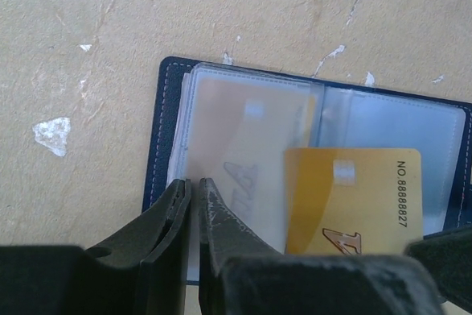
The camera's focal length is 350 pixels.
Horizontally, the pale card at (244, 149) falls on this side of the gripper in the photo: right
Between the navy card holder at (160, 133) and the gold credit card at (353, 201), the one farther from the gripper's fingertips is the gold credit card.
